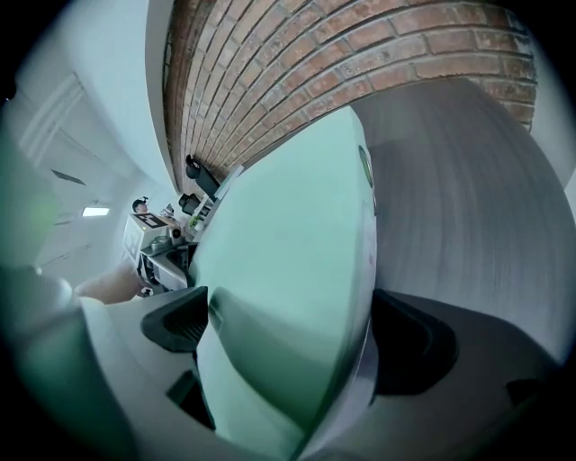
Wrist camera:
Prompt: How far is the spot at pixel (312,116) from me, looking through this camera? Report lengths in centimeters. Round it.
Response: 40 centimeters

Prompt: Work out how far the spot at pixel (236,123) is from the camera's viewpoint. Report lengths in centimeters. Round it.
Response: 55 centimeters

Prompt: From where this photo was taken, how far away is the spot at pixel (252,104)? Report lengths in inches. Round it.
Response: 17 inches

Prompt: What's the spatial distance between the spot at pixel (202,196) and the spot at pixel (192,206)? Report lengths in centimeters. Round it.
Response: 30 centimeters

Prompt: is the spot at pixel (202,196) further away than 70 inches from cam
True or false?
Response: true

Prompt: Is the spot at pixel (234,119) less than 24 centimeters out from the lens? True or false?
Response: false

